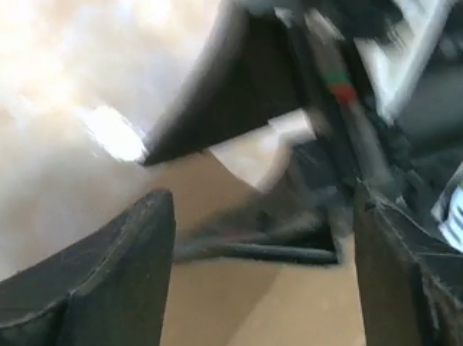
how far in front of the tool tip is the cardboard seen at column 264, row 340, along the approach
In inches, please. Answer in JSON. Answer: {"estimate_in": 0.4}
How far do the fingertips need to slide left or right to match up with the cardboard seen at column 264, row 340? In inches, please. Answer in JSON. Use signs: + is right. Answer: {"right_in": 0.1}
